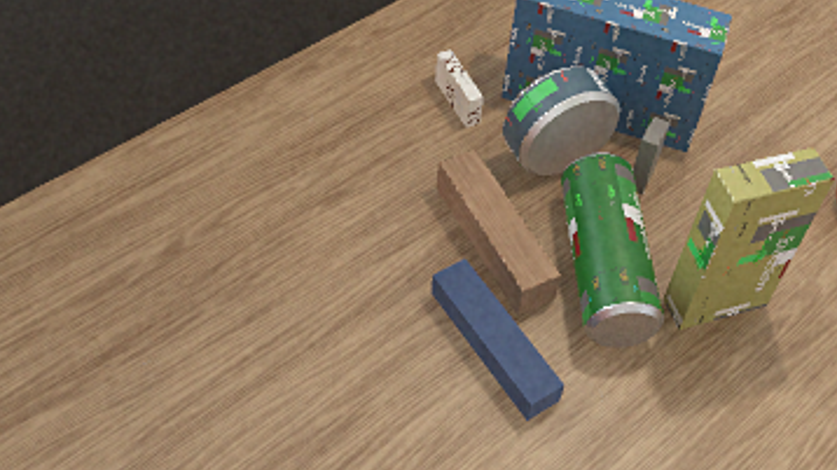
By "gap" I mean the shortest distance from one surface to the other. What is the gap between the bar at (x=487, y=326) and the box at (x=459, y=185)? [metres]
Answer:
about 0.014m
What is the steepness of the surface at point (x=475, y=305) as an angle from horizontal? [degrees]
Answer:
about 1°
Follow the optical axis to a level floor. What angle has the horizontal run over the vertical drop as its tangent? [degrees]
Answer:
about 36°
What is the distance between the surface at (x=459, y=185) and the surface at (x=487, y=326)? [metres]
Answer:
about 0.110m
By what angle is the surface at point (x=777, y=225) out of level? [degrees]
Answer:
about 90°
